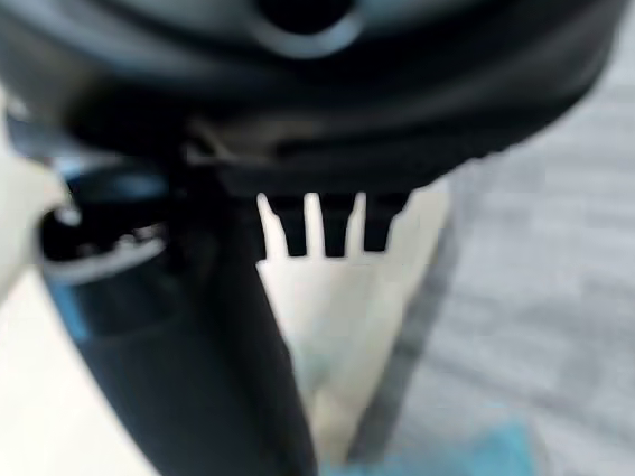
[request] How far does pixel (456, 152) lie from the point of view of this shot?
[reply] 61mm
[request] How far does pixel (324, 203) lie from the point of view of this shot?
[reply] 111mm
[request] How far does pixel (392, 214) lie from the point of view of this shot?
[reply] 114mm
[request] How far does pixel (414, 90) lie from the point of view of this shot?
[reply] 48mm
[request] How far does pixel (381, 212) lie from the point of view of this shot?
[reply] 113mm
